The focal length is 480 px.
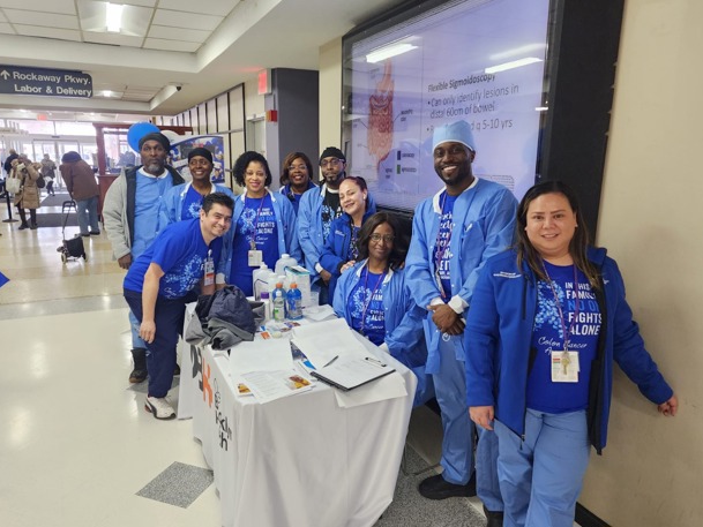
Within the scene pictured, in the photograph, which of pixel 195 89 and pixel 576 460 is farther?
pixel 195 89

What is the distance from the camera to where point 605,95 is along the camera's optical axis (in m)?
1.85

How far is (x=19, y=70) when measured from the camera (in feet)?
19.9

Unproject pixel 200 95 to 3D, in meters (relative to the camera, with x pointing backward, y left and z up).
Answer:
(-8.58, 2.72, 3.03)

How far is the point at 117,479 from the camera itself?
2.24m

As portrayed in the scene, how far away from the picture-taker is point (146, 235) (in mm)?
3247

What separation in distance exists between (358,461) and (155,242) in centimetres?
147

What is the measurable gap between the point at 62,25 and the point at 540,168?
532 cm

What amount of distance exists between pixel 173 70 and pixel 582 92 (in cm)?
587

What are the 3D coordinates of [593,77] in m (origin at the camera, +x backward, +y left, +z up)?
(-1.86, -0.94, 0.72)

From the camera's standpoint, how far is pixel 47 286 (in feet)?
18.1

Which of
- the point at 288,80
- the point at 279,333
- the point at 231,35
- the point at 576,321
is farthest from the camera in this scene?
the point at 288,80

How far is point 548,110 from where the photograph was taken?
6.35ft

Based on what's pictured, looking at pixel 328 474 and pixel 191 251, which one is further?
pixel 191 251

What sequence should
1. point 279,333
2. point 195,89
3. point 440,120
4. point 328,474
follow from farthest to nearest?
point 195,89 > point 440,120 > point 279,333 > point 328,474

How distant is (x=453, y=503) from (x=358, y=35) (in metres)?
3.17

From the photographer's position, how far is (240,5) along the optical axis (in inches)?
167

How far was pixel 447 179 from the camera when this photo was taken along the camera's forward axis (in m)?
2.02

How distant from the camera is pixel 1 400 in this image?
2.97 m

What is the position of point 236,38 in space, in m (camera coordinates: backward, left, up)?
(-4.54, 1.10, 2.14)

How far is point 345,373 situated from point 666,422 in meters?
1.17

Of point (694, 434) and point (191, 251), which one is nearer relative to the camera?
point (694, 434)

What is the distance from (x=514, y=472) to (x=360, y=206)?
1.65 meters
